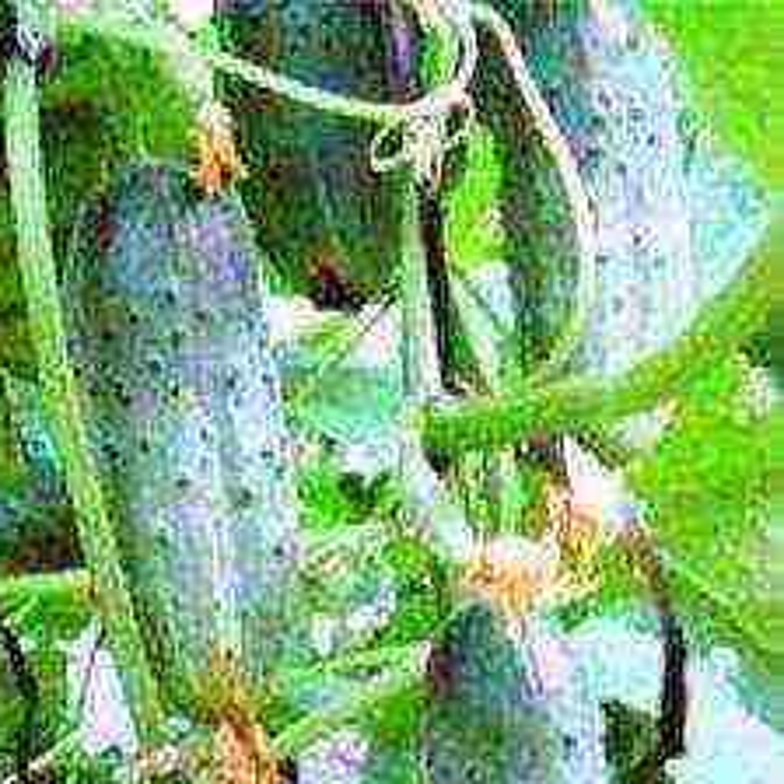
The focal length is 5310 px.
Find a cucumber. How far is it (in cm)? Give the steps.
Location: (187, 425)
Edges: (145, 166), (201, 705)
Apparent span = √((201 − 145)² + (705 − 166)²) = 542 px
Physical span ≈ 9.4 cm
Distance from the camera = focal length × physical span ÷ apparent span = 5310 × 9.4 ÷ 542 = 92.1 cm
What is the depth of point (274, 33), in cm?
95.5
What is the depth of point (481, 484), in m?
0.971
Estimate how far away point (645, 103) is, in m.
0.960
